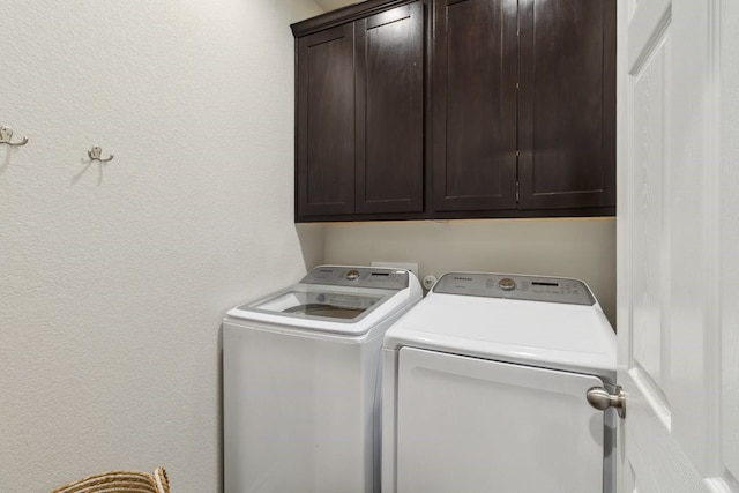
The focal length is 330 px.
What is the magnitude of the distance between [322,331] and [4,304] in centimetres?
86

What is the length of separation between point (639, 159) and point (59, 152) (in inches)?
55.8

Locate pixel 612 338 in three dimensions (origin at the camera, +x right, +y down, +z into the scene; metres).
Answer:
(0.75, 0.29, 1.02)

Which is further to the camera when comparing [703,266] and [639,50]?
[639,50]

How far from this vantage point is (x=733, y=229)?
1.05 feet

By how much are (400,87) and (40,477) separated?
191cm

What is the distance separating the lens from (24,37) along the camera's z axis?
86 centimetres

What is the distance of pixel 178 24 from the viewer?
1.25m

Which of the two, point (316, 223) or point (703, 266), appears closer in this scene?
point (703, 266)

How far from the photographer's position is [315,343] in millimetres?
1223

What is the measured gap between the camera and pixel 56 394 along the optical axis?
3.07 feet

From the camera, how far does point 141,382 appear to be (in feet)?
3.75

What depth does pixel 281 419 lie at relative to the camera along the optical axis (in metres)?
1.29

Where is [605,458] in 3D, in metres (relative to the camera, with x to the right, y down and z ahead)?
(0.61, 0.55, 0.85)

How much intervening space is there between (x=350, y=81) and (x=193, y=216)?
3.50ft

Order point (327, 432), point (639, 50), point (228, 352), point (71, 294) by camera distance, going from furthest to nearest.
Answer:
point (228, 352) > point (327, 432) > point (71, 294) > point (639, 50)

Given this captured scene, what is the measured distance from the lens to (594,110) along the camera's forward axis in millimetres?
1300

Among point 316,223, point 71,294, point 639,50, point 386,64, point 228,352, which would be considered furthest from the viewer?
point 316,223

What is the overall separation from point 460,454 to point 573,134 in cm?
126

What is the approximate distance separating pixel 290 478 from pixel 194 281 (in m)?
0.85

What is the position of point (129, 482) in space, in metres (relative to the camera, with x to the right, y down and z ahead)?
(-0.72, 0.71, 0.99)

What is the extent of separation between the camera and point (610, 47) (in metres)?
1.26

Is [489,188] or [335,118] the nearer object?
[489,188]
